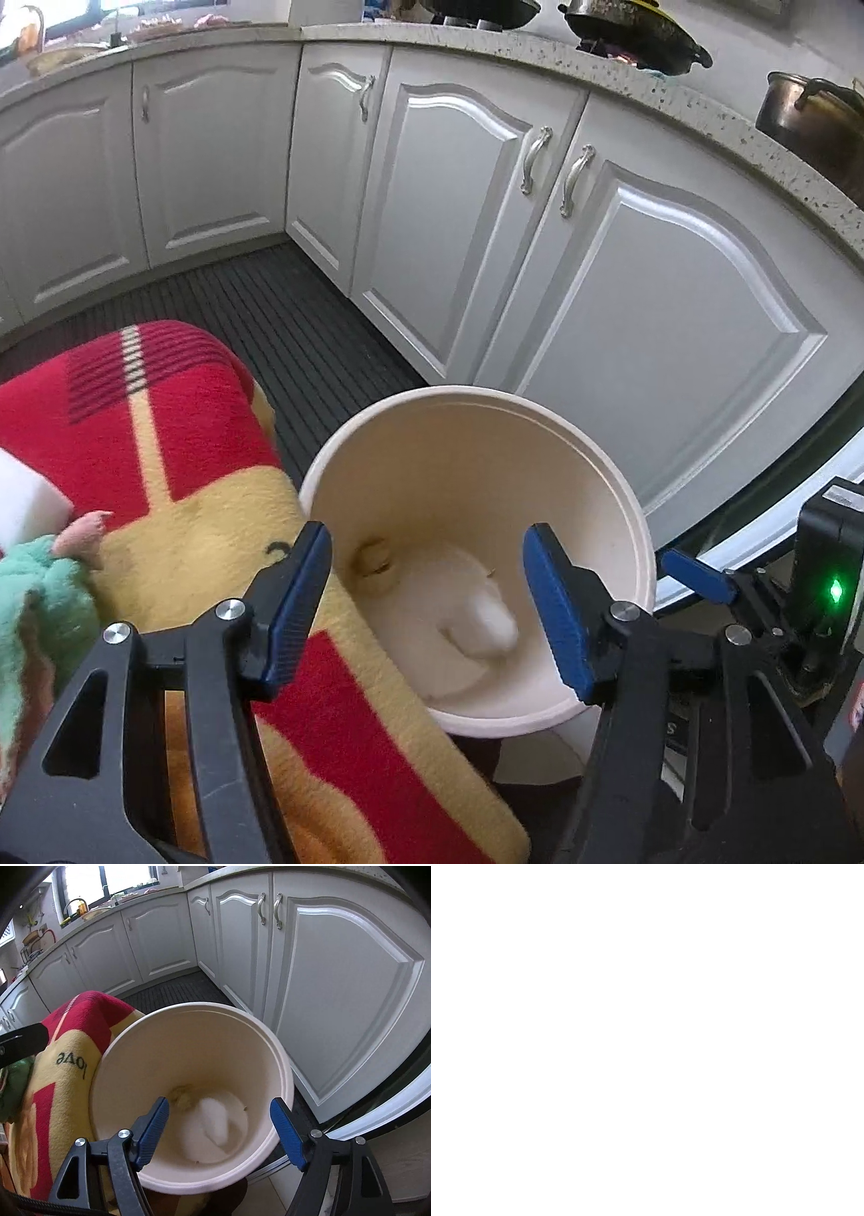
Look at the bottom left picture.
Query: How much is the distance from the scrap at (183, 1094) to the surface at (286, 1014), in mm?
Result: 383 millimeters.
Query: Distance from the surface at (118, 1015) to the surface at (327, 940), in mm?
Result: 462 millimeters.
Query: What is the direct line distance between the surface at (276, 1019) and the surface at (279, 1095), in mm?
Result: 426 millimeters.
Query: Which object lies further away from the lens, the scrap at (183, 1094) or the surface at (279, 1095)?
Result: The scrap at (183, 1094).
